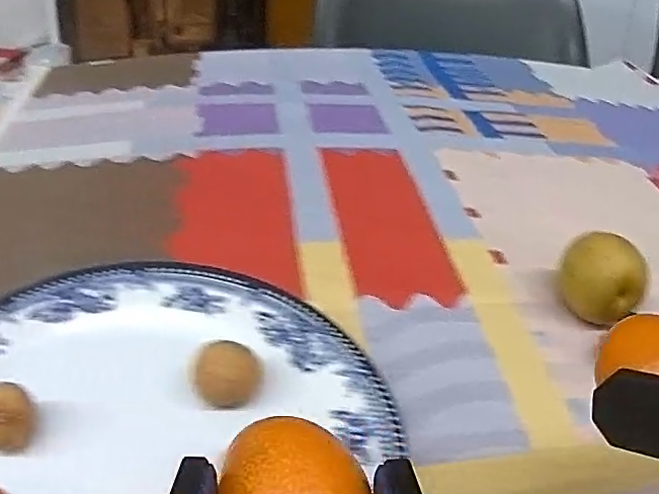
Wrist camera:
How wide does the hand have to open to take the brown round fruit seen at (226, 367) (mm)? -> 27
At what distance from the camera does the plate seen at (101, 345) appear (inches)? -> 10.6
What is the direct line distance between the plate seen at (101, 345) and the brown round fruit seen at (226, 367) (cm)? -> 6.8
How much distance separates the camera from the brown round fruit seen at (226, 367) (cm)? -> 23.9
